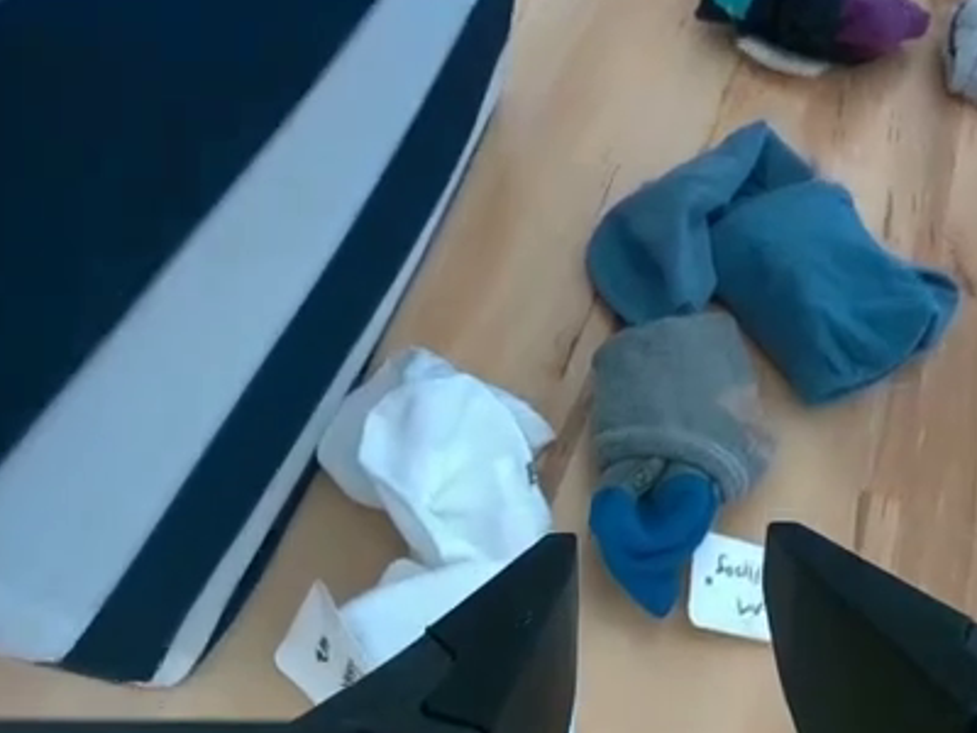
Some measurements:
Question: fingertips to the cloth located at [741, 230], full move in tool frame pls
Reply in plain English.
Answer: Relative to the jaws and in their own frame, the cloth located at [741, 230] is 5.4 centimeters to the right, 1.8 centimeters up and 27.5 centimeters forward.

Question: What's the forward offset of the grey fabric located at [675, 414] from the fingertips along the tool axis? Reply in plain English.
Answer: Looking down the gripper's axis, the fingertips are behind the grey fabric located at [675, 414] by 19.7 centimeters.

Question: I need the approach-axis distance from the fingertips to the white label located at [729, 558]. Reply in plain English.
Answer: The axial distance from the jaws to the white label located at [729, 558] is 18.7 centimeters.

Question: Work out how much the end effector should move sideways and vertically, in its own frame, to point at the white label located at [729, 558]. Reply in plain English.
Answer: To line the gripper up with the white label located at [729, 558] in its own frame, it should move 4.2 centimeters to the right and 10.2 centimeters down.

